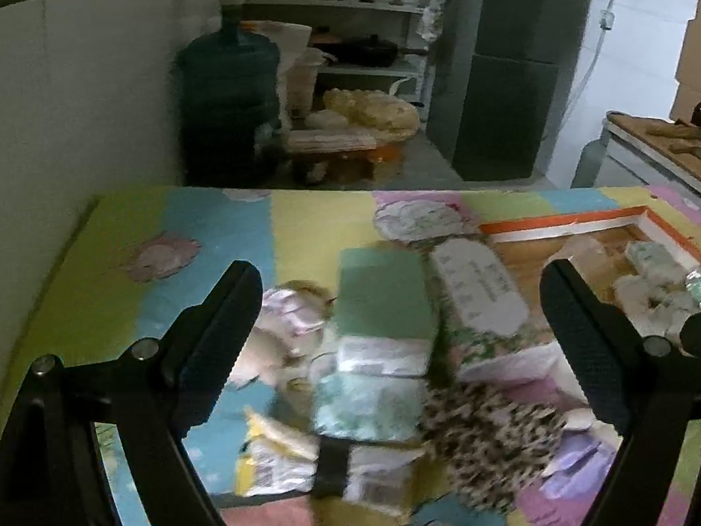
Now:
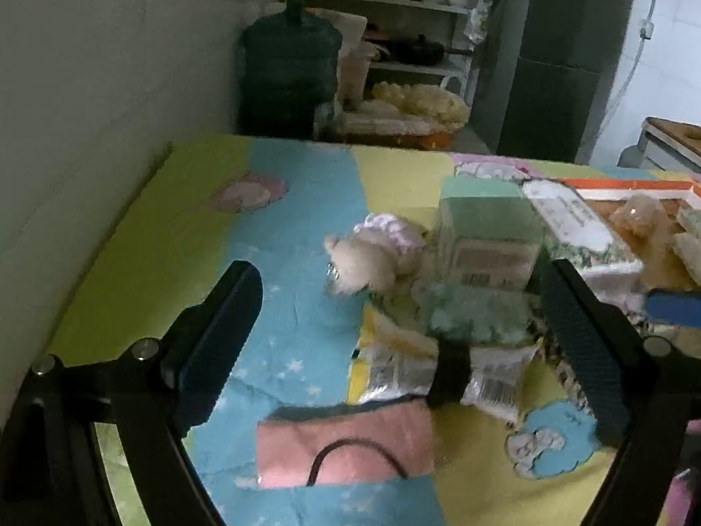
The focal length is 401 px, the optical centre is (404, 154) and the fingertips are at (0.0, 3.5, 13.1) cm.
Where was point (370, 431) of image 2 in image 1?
[254, 525]
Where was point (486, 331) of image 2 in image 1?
[372, 429]
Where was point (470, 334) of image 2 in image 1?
[355, 433]
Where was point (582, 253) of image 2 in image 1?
[486, 340]
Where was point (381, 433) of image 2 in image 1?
out of view
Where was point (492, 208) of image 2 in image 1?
[387, 290]
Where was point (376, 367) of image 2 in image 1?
[259, 466]
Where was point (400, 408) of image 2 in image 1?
[282, 504]
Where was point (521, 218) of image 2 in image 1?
[419, 300]
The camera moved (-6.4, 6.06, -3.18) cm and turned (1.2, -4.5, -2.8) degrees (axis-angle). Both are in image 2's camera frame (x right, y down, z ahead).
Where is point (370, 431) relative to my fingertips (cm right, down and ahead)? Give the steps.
Match in image 1: (254, 525)
Lens distortion: too large to triangulate
Depth ≈ 16.9 cm
Right of the camera ≈ -1.7 cm
Down from the camera ≈ 14.2 cm
From the fingertips = (right, down, depth) − fingertips = (-1.7, 14.2, 16.9) − (0.0, 3.5, 13.1) = (-1.7, 10.7, 3.8) cm
Between the fingers? no
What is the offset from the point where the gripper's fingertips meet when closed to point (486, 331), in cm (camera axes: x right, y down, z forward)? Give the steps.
Match in image 1: (372, 429)
Lens distortion: too large to triangulate
Depth ≈ 23.4 cm
Right of the camera ≈ 5.2 cm
Down from the camera ≈ 11.3 cm
From the fingertips = (right, down, depth) − fingertips = (5.2, 11.3, 23.4) − (0.0, 3.5, 13.1) = (5.2, 7.8, 10.3) cm
Between the fingers? no
